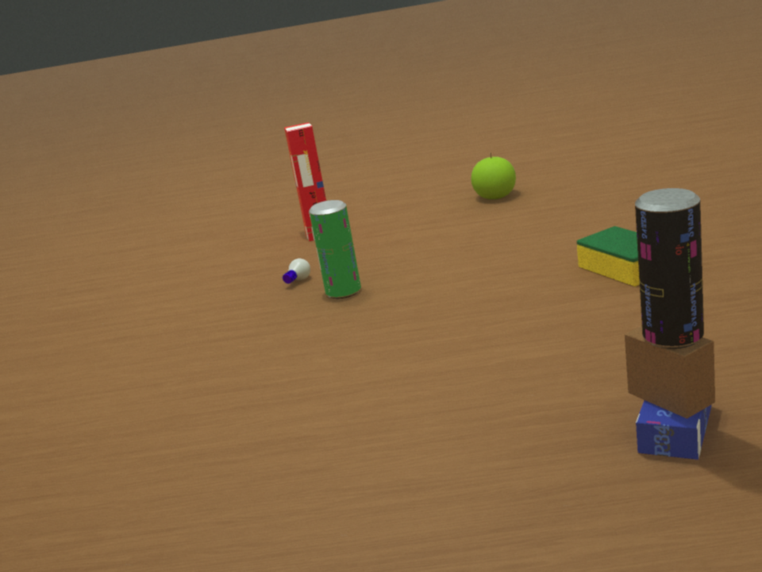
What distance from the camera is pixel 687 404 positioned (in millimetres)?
792

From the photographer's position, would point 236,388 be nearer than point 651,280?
No

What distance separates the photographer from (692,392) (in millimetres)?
791

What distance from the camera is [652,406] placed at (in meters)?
0.826

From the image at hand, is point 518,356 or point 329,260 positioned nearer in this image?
point 518,356

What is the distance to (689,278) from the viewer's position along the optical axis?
759 millimetres

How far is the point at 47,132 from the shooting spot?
3.161 m

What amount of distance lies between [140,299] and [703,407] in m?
0.908

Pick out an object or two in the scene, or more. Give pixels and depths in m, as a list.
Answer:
- box (305, 171): 1.502 m

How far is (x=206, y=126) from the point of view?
2748mm

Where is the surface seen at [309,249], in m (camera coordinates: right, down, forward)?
(-0.121, -0.061, 1.504)

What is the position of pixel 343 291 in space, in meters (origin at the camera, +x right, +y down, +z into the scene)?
(-0.054, 0.007, 1.271)

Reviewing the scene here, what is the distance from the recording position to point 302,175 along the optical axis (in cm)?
150.3

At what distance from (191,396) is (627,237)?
2.004ft

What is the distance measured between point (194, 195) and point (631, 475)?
139.1 cm

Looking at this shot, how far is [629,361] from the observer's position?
83.7 centimetres

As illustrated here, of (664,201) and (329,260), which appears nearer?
(664,201)

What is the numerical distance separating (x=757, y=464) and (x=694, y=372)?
0.095 metres
